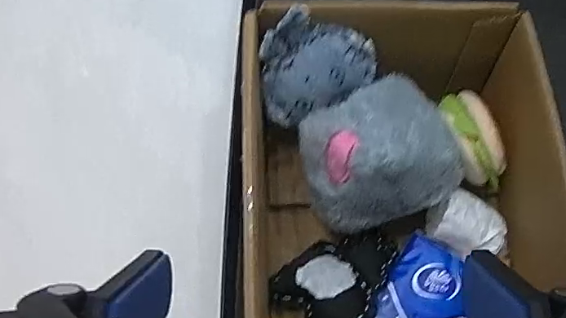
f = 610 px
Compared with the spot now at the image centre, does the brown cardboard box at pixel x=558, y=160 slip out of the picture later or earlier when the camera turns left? Earlier.
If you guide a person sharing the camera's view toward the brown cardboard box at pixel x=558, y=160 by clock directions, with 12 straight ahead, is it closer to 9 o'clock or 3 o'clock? 3 o'clock.
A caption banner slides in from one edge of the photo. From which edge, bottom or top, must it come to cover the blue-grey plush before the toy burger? Top.
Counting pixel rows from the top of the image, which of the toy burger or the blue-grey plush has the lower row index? The blue-grey plush.
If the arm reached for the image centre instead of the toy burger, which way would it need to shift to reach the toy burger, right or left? Right.
